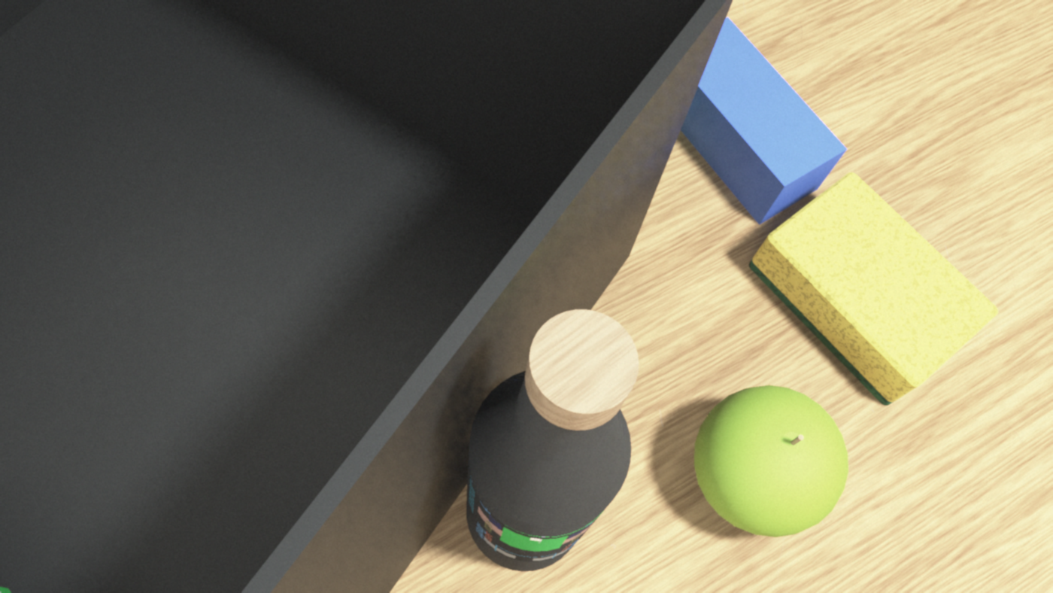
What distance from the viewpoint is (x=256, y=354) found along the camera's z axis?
470 mm

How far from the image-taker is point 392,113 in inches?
21.05

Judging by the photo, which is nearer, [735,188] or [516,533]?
[516,533]

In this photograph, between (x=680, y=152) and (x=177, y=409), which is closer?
(x=177, y=409)

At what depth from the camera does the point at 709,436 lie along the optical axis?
423mm

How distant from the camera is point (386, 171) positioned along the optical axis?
52.1 cm

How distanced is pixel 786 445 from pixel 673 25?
0.640 ft

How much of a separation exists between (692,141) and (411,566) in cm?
30.1

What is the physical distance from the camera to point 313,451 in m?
0.451

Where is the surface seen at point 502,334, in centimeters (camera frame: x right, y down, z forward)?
(-0.8, 1.3, 29.8)

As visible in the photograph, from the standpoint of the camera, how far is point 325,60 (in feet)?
1.749

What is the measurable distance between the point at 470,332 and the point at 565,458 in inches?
2.20

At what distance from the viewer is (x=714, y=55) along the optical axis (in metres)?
0.520

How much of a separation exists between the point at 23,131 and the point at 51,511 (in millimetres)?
227

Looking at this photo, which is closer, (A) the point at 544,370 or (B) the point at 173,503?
(A) the point at 544,370

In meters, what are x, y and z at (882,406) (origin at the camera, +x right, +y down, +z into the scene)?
(0.198, 0.061, 0.487)

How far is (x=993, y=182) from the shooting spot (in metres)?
0.553

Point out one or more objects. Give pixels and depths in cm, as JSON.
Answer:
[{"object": "block", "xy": [757, 129], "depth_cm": 50.1}, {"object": "bottle", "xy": [552, 442], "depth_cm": 26.5}]
